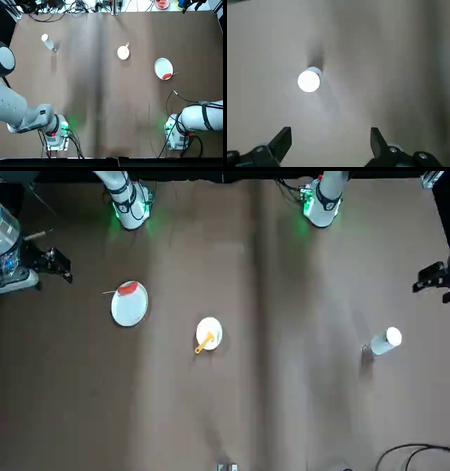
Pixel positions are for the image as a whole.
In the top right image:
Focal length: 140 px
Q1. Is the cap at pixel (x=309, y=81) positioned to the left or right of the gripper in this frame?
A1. Left.

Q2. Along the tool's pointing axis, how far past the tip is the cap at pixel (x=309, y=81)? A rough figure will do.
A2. 9 inches.

